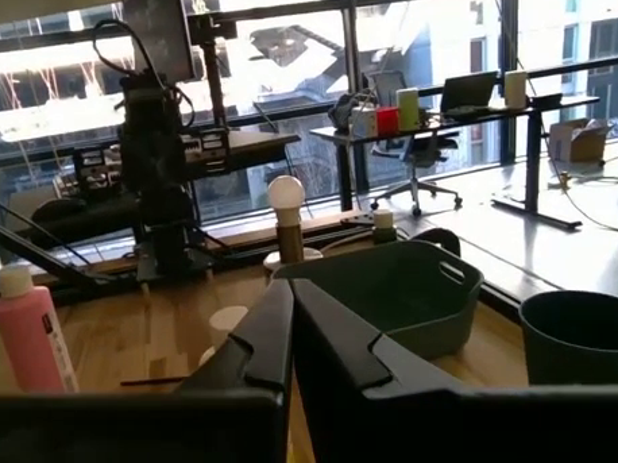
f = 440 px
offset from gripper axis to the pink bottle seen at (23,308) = Left 0.220 meters and down 0.157 meters.
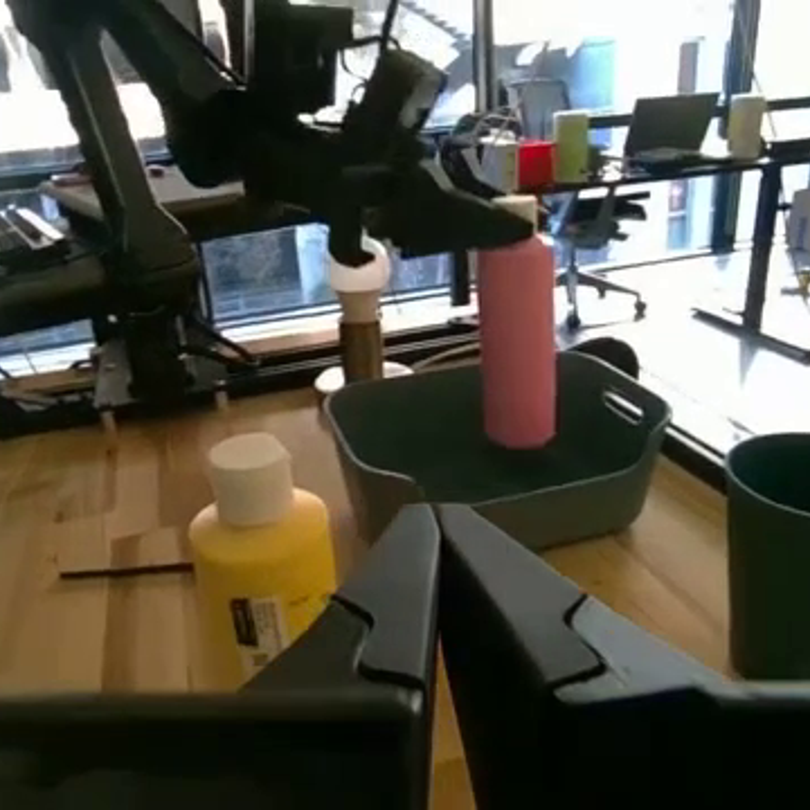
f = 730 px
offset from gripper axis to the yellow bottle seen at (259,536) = Left 0.050 meters and down 0.071 meters.
